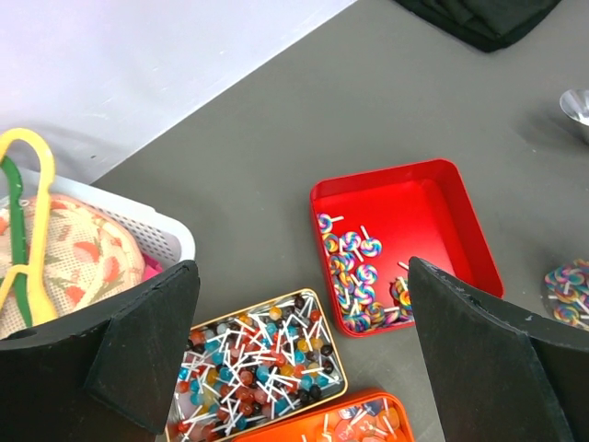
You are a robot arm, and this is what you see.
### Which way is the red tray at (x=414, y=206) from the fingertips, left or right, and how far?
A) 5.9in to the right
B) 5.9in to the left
A) 5.9in to the right

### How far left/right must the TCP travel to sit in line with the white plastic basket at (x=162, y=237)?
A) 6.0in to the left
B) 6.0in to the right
A) 6.0in to the left

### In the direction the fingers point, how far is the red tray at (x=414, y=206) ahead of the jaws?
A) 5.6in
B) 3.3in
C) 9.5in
C) 9.5in

